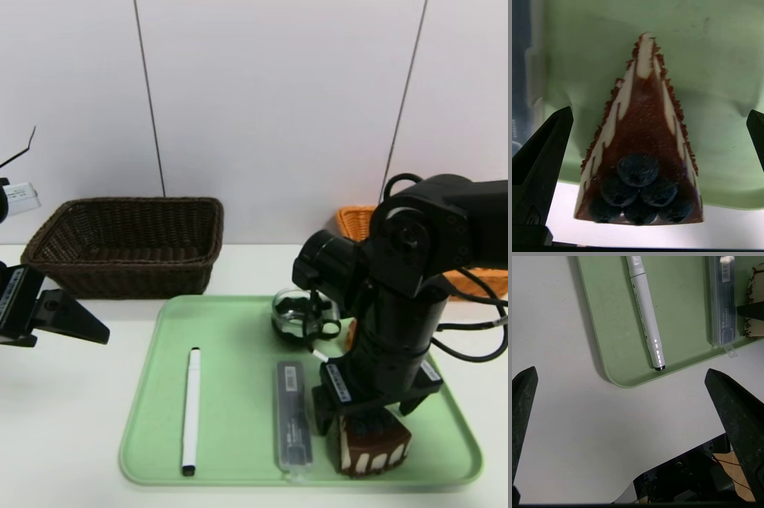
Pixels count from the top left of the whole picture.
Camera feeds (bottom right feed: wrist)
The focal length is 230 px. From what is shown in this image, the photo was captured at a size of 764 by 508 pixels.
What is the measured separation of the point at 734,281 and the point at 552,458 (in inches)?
12.86

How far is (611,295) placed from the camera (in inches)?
10.07

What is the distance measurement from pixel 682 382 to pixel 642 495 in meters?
0.309

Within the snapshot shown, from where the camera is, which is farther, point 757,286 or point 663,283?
point 757,286

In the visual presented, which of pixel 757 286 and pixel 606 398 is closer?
pixel 606 398

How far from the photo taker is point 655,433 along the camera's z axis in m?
0.333

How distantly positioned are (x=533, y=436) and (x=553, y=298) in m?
0.157

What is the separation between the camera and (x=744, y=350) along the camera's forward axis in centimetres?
38.0

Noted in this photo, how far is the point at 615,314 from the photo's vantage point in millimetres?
263

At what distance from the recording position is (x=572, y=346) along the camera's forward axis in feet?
0.820

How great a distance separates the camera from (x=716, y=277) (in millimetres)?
302

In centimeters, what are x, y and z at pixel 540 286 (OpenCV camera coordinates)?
(-10.0, -9.9, 22.2)

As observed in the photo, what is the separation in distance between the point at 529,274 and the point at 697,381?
0.857 feet

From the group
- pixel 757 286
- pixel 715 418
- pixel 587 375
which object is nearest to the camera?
pixel 587 375

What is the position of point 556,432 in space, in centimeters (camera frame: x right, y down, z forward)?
(-9.9, 6.1, 26.2)

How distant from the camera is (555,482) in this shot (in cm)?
27.5

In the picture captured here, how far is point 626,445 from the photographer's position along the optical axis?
314 millimetres
